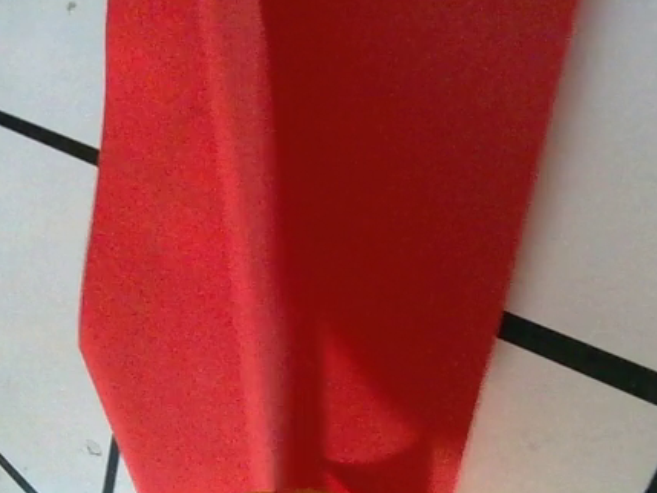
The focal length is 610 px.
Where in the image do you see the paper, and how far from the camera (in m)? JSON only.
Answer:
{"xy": [342, 186], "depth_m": 0.099}

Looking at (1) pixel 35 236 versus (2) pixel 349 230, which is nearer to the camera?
(2) pixel 349 230

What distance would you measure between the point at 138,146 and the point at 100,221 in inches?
0.84

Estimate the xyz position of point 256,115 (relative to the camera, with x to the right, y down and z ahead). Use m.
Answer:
(-0.013, -0.023, 0.107)

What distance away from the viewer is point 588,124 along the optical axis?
8.1cm

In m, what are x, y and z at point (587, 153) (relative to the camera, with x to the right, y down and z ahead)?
(0.032, -0.011, 0.081)

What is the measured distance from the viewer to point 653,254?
0.077 m

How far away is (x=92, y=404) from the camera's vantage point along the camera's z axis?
0.143 metres

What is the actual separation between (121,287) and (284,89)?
60mm

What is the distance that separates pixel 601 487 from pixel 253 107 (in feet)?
0.259

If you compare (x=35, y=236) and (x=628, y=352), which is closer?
(x=628, y=352)

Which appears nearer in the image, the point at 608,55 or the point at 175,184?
the point at 608,55

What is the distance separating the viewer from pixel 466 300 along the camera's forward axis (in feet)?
0.292

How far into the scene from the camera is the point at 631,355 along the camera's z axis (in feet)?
0.258

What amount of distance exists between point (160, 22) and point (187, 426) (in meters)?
0.083

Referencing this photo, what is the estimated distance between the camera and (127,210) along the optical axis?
130mm

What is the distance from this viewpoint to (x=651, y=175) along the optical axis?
0.077 m

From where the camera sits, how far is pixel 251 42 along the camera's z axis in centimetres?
10.7
